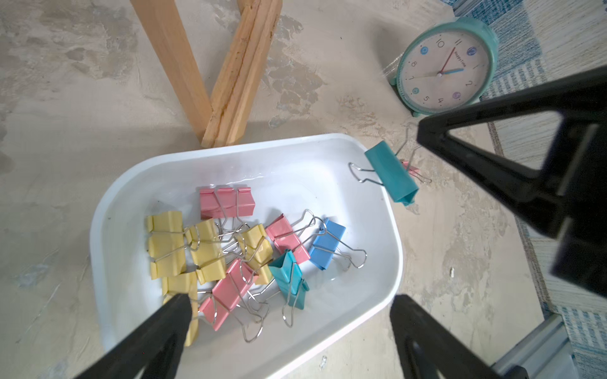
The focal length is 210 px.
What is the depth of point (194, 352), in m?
0.179
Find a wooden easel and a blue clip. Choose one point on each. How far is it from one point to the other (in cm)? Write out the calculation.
Wooden easel: at (218, 116), depth: about 18.5 cm
Blue clip: at (283, 266), depth: about 20.2 cm
Offset across the image: about 14.0 cm
Depth offset = 20.2 - 18.5 = 1.7 cm
Total distance = sqrt(offset across the image^2 + depth offset^2) = sqrt(14.0^2 + 1.7^2) = 14.1 cm
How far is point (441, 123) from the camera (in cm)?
12.1
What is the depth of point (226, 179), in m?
0.215
